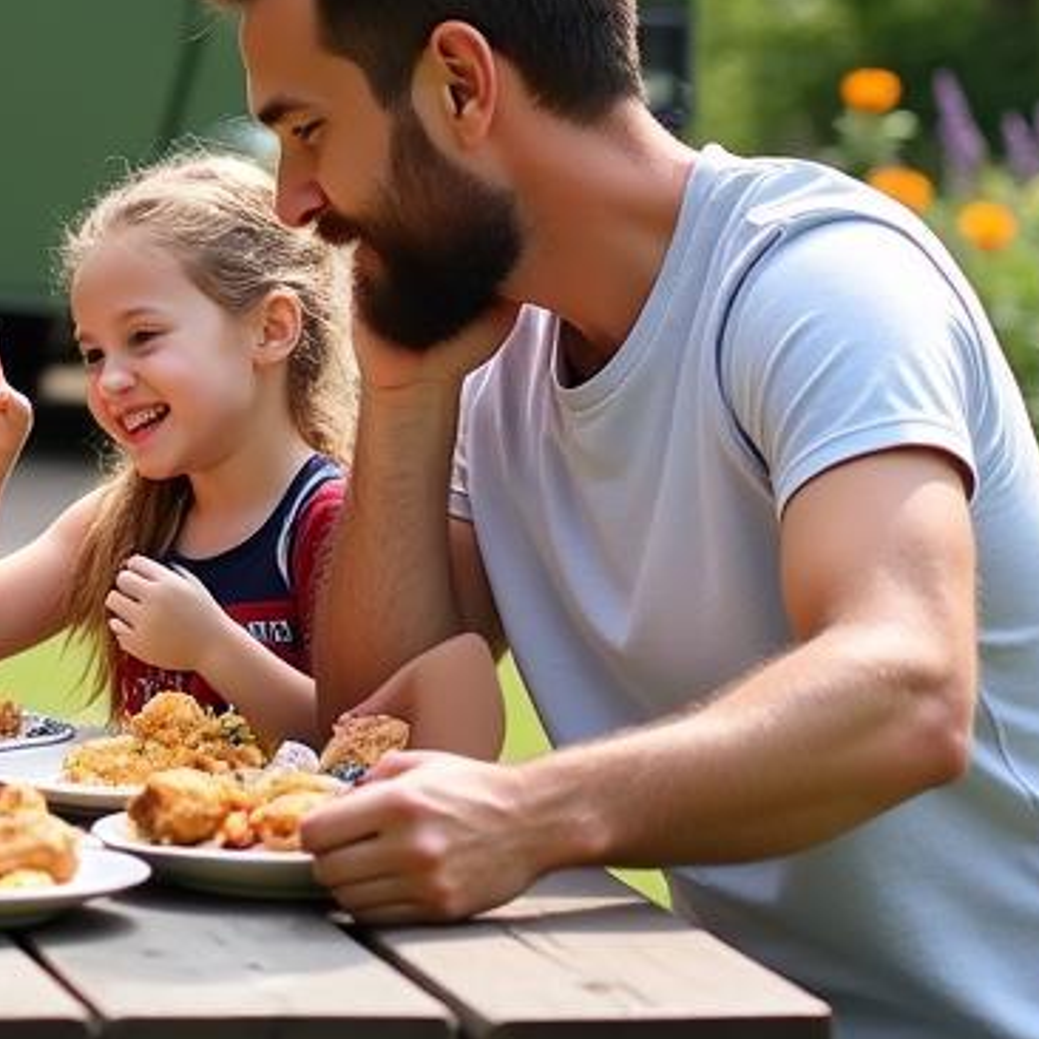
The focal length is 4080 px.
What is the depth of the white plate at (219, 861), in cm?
291.2
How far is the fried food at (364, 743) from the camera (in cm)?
321.5
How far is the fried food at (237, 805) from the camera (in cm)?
296.9
